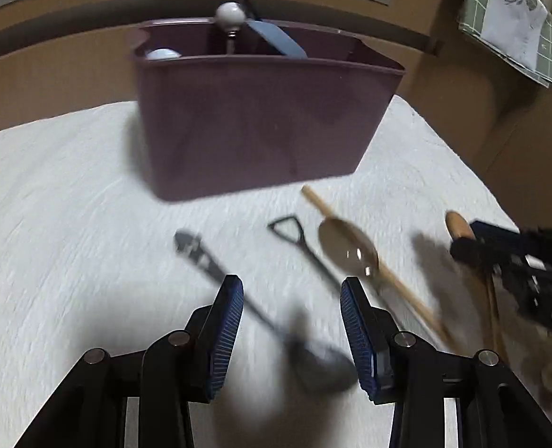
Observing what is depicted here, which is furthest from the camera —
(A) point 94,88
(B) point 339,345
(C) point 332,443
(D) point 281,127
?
(A) point 94,88

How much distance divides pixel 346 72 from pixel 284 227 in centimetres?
10.9

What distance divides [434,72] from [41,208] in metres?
0.548

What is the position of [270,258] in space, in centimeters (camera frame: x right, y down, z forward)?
(-0.4, 2.2, 17.9)

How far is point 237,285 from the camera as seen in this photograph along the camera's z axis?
0.376 ft

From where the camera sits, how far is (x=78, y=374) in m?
0.059

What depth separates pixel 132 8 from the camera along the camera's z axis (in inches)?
7.41

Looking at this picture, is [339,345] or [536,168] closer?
[339,345]

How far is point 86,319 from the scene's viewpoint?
0.129m

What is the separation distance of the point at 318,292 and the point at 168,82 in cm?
14.3

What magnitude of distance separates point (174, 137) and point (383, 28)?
325 millimetres

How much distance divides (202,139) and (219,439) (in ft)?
0.524

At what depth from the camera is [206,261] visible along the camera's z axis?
17.0cm

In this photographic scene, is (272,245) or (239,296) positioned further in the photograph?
(272,245)

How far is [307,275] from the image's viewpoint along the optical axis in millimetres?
176

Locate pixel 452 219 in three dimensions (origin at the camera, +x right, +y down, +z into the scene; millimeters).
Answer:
(122, -2, 176)

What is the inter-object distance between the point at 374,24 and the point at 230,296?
36.7cm

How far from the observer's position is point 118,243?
6.43 inches

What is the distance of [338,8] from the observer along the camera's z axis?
260mm

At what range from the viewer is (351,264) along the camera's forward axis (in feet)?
0.608

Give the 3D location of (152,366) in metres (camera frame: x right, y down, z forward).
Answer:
(-0.033, 0.038, 0.066)

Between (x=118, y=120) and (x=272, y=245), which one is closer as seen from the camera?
(x=272, y=245)

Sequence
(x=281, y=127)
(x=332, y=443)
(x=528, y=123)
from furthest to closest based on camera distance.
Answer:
(x=528, y=123)
(x=281, y=127)
(x=332, y=443)
